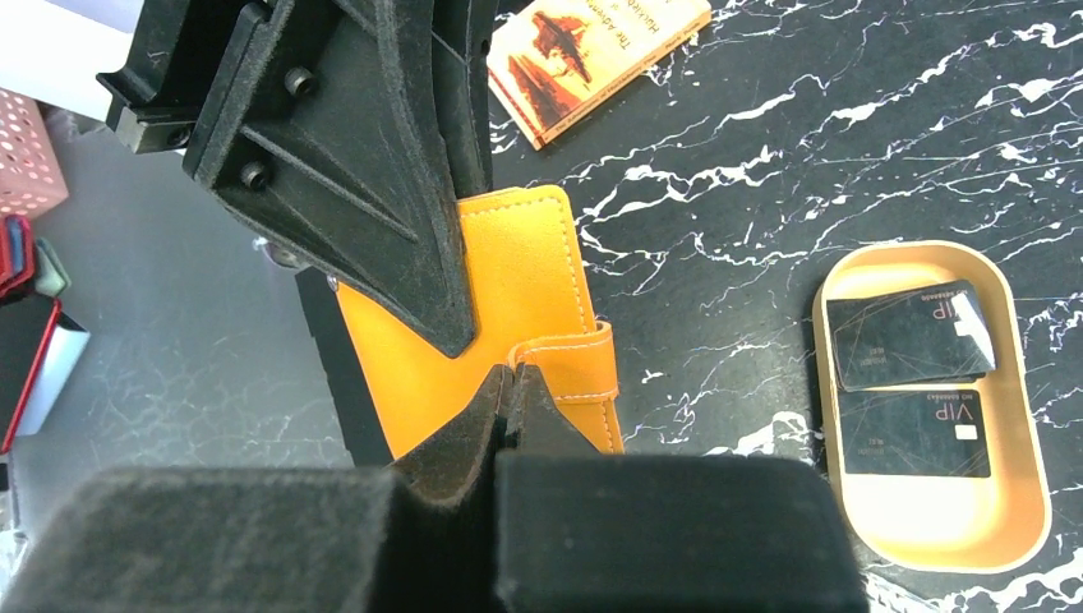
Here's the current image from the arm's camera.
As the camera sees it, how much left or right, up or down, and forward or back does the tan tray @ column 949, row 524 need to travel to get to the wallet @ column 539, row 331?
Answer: Left 9.8 inches, then up 4.9 inches, then back 7.1 inches
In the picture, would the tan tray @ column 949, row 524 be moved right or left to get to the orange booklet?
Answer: Left
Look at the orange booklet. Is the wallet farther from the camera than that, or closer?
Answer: Closer
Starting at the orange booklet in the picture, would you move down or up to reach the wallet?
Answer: Down
